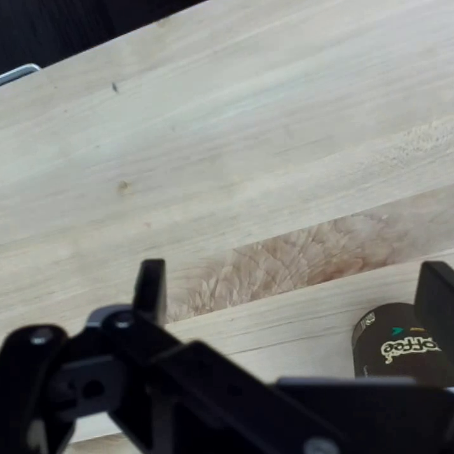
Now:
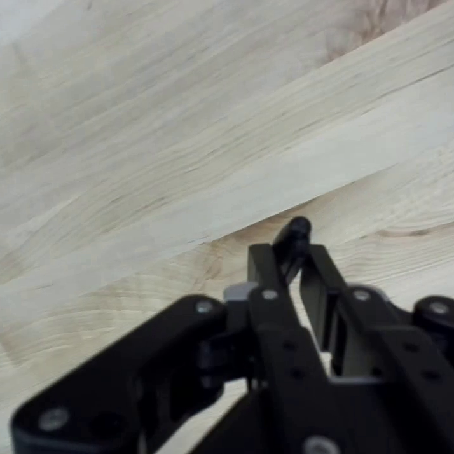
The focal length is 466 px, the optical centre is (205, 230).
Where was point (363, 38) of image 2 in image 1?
[195, 311]
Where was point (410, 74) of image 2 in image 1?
[234, 345]
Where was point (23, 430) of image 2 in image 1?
on the gripper
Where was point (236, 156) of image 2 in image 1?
hidden
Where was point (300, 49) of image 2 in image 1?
hidden
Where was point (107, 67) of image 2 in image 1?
out of view
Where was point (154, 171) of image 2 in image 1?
out of view
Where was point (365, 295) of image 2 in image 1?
on the gripper
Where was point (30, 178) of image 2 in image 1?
out of view
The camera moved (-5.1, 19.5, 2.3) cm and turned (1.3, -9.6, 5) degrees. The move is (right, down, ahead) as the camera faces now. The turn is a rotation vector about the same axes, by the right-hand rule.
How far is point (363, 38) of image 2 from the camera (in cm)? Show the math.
Match in image 1: (195, 311)
Lens distortion: small
With the camera's turn undone = (195, 311) rotated by (-1.3, 9.6, -5) degrees = (281, 320)
Shift in y = 320 - 38 = 282 px
Pixels from centre = 320 - 230 = 90 px
Depth = (focal length * move down - pixels from centre * move ahead) / shift = (466 * 19.5 - 90 * 2.3) / 282 = (9087 - 207) / 282 = 8880 / 282 = 31.5 cm
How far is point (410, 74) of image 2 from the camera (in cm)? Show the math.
Match in image 1: (234, 345)
Lens distortion: small
With the camera's turn undone = (234, 345) rotated by (-1.3, 9.6, -5) degrees = (325, 353)
Shift in y = 353 - 74 = 279 px
Pixels from centre = 353 - 230 = 123 px
Depth = (focal length * move down - pixels from centre * move ahead) / shift = (466 * 19.5 - 123 * 2.3) / 279 = (9087 - 282.9) / 279 = 8804.1 / 279 = 31.6 cm
